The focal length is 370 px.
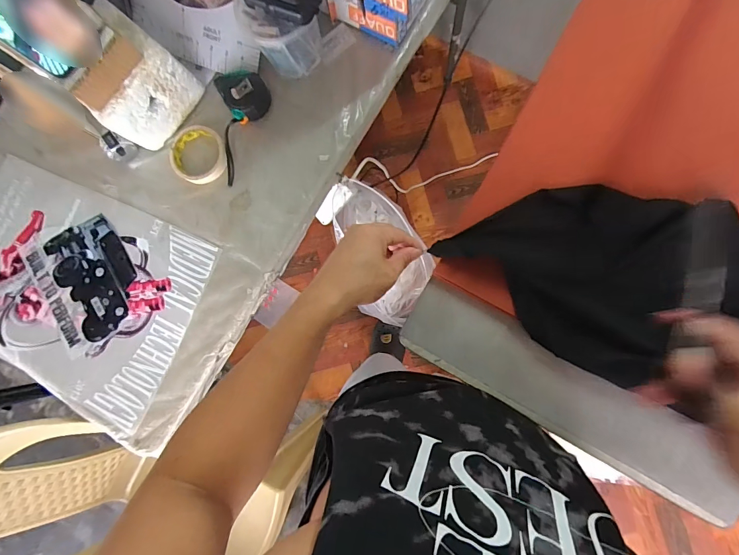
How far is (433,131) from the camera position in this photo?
4.501 ft

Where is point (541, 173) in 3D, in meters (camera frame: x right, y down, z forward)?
(0.202, -0.122, 0.431)

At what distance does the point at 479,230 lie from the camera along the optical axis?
1.339 ft

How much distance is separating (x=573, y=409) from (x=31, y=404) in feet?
6.336

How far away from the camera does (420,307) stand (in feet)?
1.449

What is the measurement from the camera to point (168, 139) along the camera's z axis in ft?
2.063

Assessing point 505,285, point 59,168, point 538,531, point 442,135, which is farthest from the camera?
point 442,135

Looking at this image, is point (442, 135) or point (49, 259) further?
point (442, 135)

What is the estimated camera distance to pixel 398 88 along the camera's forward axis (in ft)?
4.490

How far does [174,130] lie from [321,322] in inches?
19.53

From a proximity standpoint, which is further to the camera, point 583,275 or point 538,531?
point 583,275

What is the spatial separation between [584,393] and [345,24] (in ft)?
2.121

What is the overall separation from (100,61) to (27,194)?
13.69 inches

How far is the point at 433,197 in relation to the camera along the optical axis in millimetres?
1423

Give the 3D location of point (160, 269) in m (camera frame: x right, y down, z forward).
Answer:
(-0.350, -0.014, 0.616)

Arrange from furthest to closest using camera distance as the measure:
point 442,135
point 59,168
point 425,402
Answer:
point 442,135 > point 59,168 > point 425,402

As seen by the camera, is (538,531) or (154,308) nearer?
(538,531)

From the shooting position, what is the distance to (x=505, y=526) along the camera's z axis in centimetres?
22.6

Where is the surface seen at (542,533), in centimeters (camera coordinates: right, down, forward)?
(11.1, 16.3, 23.5)

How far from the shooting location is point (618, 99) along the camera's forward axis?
0.419m

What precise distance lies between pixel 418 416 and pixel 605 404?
0.764 feet

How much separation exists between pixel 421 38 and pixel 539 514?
675 millimetres

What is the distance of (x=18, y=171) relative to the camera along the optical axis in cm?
65.8
